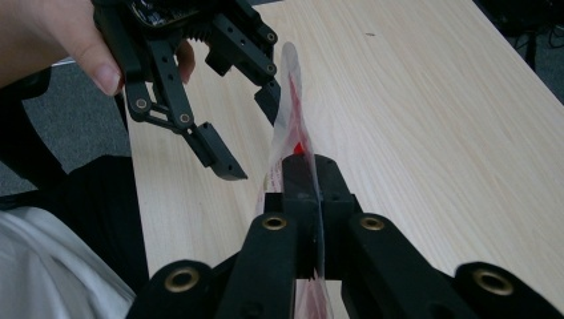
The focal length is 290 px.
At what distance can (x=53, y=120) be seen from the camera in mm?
1041

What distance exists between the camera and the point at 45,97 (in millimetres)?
1074

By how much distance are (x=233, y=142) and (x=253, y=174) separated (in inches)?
1.98

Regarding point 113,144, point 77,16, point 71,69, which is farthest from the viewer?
point 71,69

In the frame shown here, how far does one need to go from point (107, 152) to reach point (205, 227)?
0.87 metres

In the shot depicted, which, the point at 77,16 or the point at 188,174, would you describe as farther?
the point at 188,174

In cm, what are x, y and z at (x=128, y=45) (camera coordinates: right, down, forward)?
(-7.9, -5.9, 14.8)

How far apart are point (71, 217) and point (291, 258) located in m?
0.43

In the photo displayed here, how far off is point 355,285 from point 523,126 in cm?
46.4

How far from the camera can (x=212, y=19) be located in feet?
0.57

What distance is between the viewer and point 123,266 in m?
0.37

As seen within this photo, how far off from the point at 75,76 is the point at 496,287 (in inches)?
55.00

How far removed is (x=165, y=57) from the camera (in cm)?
15.6

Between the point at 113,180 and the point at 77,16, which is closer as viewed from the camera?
the point at 77,16

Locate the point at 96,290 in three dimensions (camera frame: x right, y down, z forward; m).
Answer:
(-0.211, 0.149, 0.328)

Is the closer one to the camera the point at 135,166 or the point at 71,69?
the point at 135,166

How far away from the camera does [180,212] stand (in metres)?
0.33

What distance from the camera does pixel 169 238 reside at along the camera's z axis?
31.6 cm

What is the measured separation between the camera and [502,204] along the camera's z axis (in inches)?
13.85

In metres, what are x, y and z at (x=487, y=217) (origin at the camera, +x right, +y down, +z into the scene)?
(0.248, 0.068, 0.344)

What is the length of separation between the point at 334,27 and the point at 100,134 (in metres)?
0.94

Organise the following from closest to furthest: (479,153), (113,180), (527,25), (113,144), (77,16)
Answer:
(77,16) → (479,153) → (113,180) → (113,144) → (527,25)

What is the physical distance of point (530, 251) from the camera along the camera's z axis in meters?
0.33
